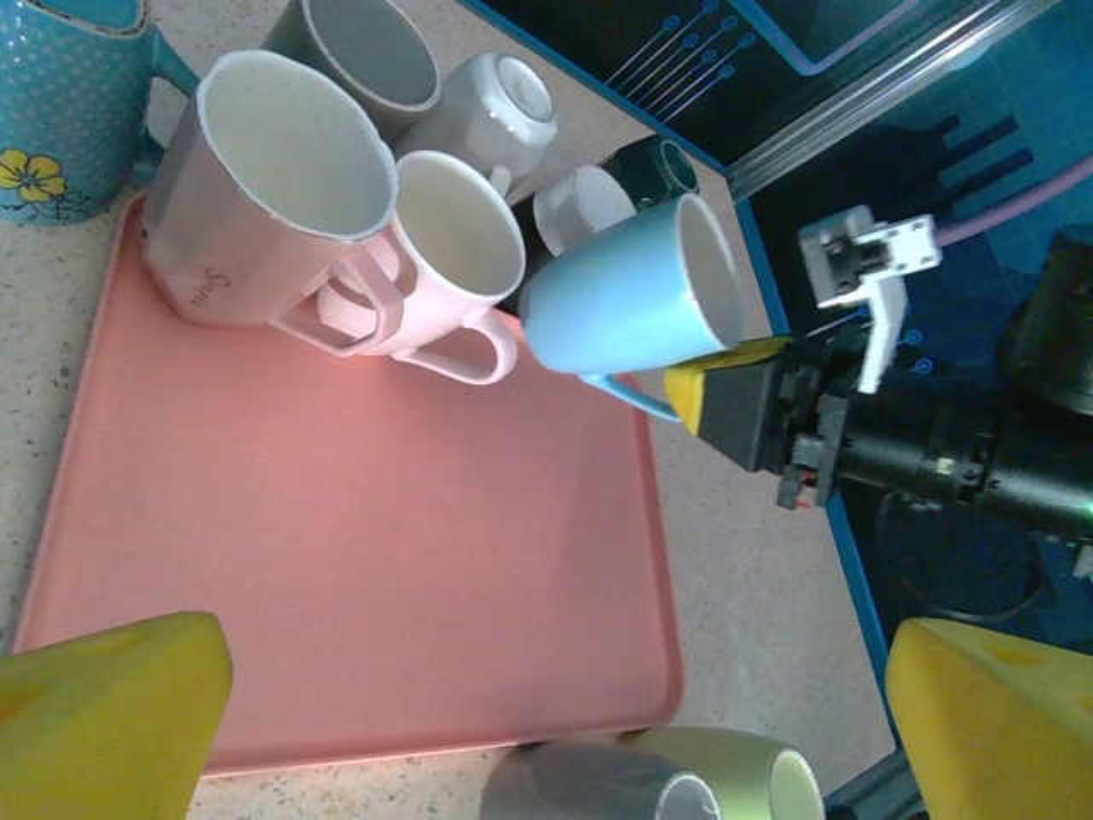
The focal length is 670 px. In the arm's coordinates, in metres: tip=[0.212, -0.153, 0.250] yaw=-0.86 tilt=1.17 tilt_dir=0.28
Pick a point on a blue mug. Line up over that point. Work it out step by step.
Blue mug: pixel (624, 310)
Going straight down, the gripper lands at: (107, 730)
Error right in the image ≈ 0.135 m
Error up in the image ≈ 0.186 m
Image right, in the arm's axes = (cos(yaw), sin(yaw)) = (cos(-0.86), sin(-0.86)) = (0.652, -0.758)
Image up, in the arm's axes = (-sin(yaw), cos(yaw)) = (0.758, 0.652)
Move = error right × image right + error up × image up = 0.135 × (0.652, -0.758) + 0.186 × (0.758, 0.652) = (0.229, 0.019) m
Target = tip + move = (0.212, -0.153) + (0.229, 0.019) = (0.441, -0.134) m
Distance to move = √(0.229² + 0.019²) = 0.230 m
Lined up to begin with (within 0.02 m)? 0.230 ≥ 0.02, so no
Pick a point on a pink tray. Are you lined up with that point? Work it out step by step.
Pink tray: pixel (342, 581)
Going straight down, the gripper lands at: (107, 730)
Error right in the image ≈ 0.083 m
Error up in the image ≈ 0.071 m
Image right, in the arm's axes = (cos(yaw), sin(yaw)) = (cos(-0.86), sin(-0.86)) = (0.652, -0.758)
Image up, in the arm's axes = (-sin(yaw), cos(yaw)) = (0.758, 0.652)
Move = error right × image right + error up × image up = 0.083 × (0.652, -0.758) + 0.071 × (0.758, 0.652) = (0.108, -0.017) m
Target = tip + move = (0.212, -0.153) + (0.108, -0.017) = (0.320, -0.170) m
Distance to move = √(0.108² + (-0.017)²) = 0.109 m
Lined up (within 0.02 m)? 0.109 ≥ 0.02, so no
